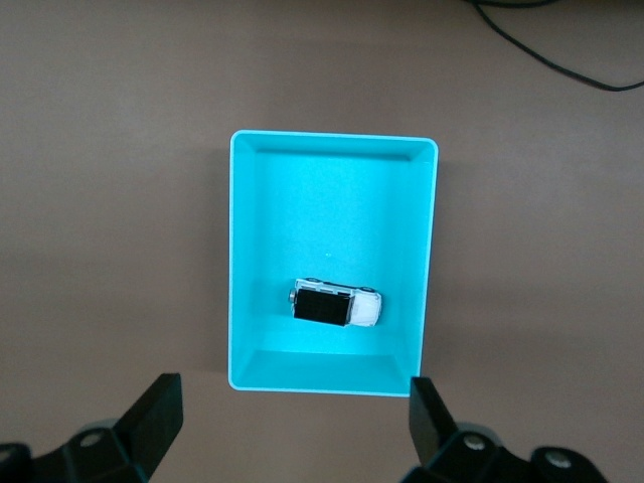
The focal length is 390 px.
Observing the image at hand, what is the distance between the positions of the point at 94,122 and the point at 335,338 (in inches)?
18.02

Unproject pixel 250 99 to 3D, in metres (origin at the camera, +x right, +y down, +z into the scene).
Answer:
(-0.102, -0.197, 0.531)

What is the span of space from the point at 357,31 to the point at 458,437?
533 mm

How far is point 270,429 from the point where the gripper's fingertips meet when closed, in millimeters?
487

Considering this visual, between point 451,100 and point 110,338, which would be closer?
point 451,100

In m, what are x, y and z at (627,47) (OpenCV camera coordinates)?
(0.407, -0.263, 0.520)

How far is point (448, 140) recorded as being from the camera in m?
0.536

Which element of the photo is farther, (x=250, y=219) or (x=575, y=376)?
(x=575, y=376)

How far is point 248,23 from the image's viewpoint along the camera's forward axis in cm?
51.9

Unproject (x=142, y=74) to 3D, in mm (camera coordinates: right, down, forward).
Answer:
(-249, -230, 528)

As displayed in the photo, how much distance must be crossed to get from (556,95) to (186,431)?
0.725 metres

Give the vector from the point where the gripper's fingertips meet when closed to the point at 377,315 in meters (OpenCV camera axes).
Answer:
(0.082, 0.037, 0.355)

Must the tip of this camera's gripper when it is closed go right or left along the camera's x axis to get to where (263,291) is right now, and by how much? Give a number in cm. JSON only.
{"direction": "left", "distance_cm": 7.9}

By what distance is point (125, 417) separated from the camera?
118 mm

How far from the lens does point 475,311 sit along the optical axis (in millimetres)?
565

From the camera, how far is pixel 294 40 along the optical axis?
52.1 centimetres

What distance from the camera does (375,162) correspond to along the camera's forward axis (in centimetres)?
54.2

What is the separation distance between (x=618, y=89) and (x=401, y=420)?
55.9 cm

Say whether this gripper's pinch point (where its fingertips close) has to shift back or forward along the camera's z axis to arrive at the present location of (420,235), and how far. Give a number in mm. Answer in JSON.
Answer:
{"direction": "forward", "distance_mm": 320}

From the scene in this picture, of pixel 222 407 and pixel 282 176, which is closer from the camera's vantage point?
pixel 282 176

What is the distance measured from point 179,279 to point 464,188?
426 millimetres

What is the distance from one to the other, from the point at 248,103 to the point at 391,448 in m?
0.550

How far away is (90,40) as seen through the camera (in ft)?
1.714

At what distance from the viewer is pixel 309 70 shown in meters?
0.526

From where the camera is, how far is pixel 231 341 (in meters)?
0.487
